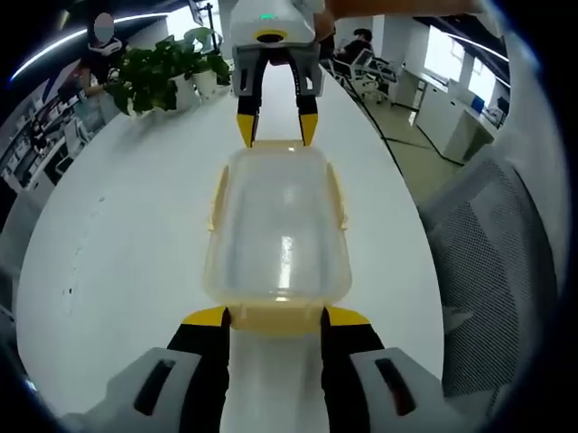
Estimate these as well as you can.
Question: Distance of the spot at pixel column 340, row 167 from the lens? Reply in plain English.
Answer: Estimated at 30.3 cm.

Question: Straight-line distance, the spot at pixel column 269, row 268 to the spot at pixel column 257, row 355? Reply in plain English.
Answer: About 9.3 cm, straight-line.

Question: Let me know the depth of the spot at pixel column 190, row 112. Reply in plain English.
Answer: I'd say 47.1 cm.

